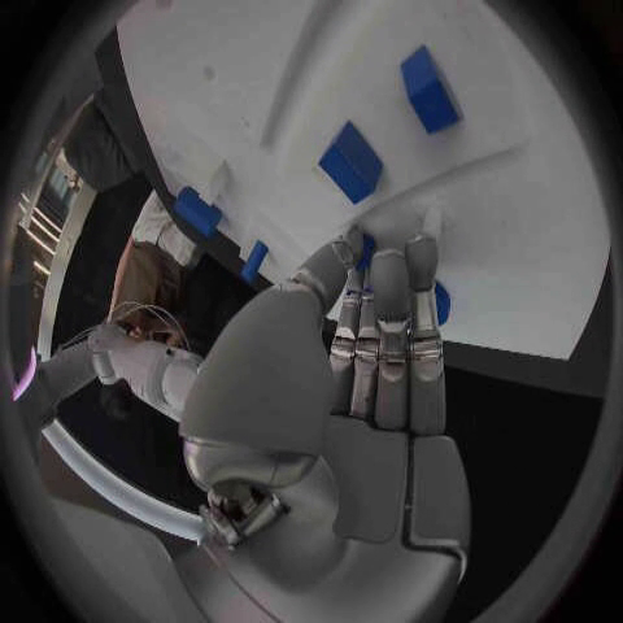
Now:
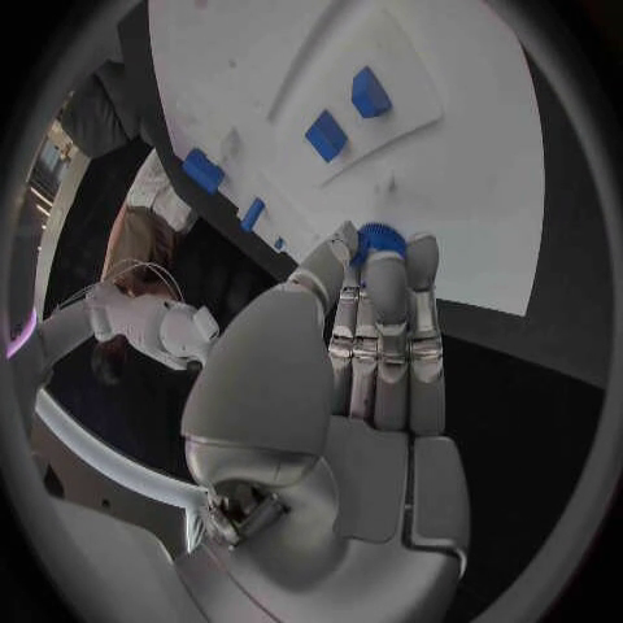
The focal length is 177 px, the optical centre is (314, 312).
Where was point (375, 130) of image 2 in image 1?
[429, 153]
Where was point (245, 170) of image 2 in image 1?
[244, 210]
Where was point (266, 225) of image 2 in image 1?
[273, 267]
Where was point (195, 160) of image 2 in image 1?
[187, 199]
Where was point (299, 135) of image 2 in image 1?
[308, 164]
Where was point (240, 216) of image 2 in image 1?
[243, 257]
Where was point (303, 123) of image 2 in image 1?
[313, 147]
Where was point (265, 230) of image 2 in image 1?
[272, 272]
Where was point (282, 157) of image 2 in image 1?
[286, 194]
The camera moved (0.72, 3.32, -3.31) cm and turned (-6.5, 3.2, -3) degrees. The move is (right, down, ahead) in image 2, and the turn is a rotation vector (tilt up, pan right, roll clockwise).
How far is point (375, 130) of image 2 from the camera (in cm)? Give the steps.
Match in image 1: (429, 153)
Lens distortion: too large to triangulate
Depth by eye ~ 7.7 cm
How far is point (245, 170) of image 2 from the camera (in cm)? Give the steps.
Match in image 1: (244, 210)
Lens distortion: too large to triangulate
Depth by eye ~ 18.7 cm
